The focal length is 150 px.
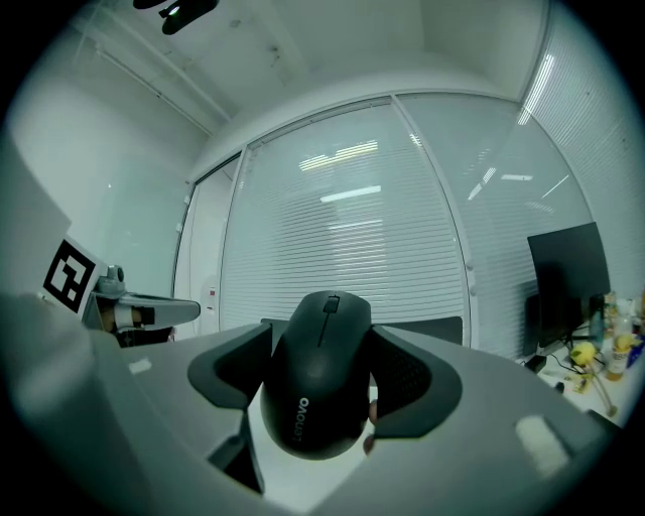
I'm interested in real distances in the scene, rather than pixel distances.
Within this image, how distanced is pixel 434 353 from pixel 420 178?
0.724 meters

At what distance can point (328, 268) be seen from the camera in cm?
61.4

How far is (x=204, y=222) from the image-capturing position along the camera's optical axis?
1753 mm

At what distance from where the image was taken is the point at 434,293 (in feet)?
1.490

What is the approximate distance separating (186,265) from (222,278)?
1.314 meters

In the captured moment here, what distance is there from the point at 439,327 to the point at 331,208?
629mm

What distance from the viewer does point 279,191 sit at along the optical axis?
0.817 meters

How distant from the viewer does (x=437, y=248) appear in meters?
0.483

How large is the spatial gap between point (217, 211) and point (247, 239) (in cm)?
165.7

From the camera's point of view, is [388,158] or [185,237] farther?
[185,237]

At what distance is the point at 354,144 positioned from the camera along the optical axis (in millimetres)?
721

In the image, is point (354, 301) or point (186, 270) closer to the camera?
point (354, 301)

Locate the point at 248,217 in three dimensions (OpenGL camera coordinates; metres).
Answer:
(-0.460, 0.213, -0.864)

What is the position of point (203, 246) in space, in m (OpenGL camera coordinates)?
(-1.635, 0.074, -1.749)

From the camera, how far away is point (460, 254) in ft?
1.468

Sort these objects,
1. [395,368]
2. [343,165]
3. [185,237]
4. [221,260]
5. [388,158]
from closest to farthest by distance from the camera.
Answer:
[395,368] < [388,158] < [343,165] < [221,260] < [185,237]

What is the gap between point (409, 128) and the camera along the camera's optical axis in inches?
24.78
